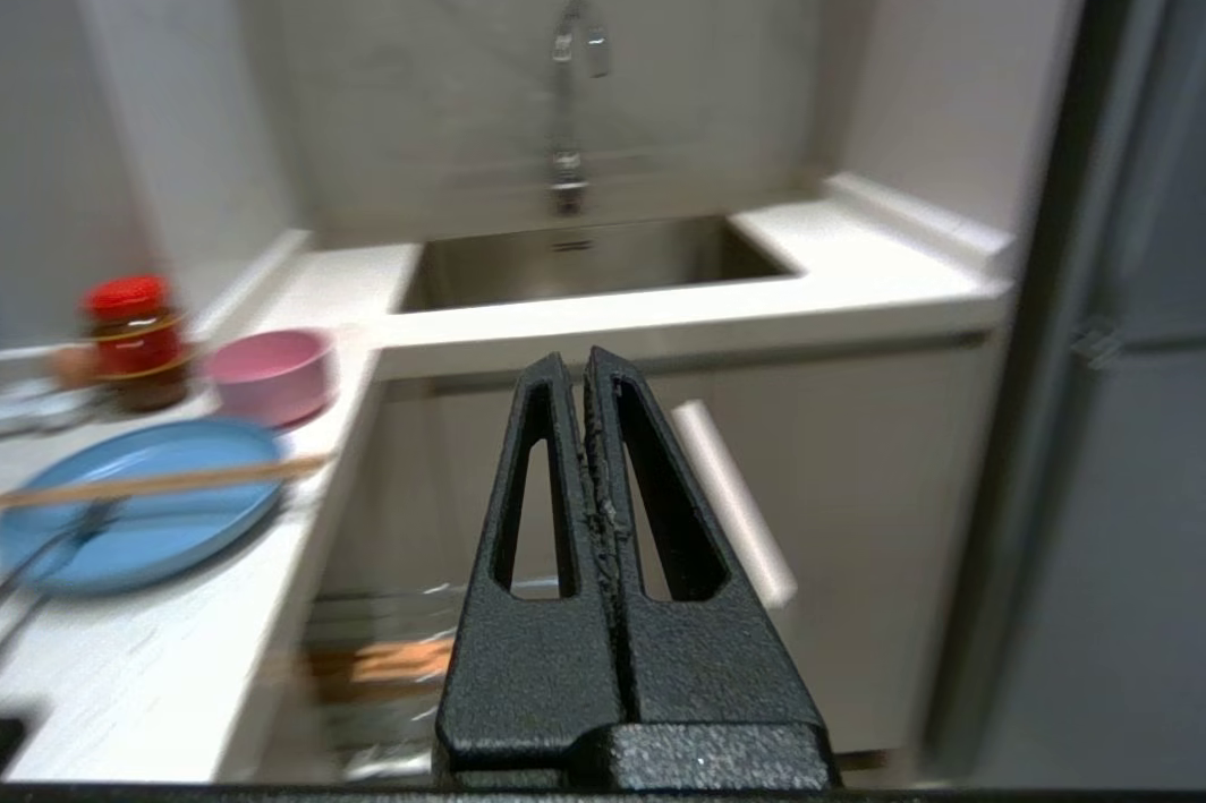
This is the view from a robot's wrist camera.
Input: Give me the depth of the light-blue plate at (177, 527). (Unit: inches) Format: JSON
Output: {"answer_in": 20.0}
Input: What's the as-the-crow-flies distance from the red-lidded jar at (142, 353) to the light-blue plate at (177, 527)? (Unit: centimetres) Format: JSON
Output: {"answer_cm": 23.3}
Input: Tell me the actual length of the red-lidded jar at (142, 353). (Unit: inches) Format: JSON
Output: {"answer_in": 4.8}
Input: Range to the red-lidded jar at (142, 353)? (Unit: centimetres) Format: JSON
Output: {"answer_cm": 67.0}
